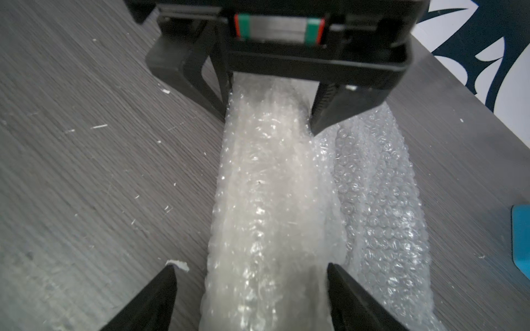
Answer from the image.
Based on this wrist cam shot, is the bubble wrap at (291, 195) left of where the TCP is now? No.
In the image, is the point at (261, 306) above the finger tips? No.
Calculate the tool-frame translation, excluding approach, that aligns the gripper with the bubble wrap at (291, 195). 0.8 inches to the right; 0.9 inches up.
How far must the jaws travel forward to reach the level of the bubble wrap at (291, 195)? 1.2 inches.
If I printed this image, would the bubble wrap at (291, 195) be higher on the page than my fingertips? Yes.
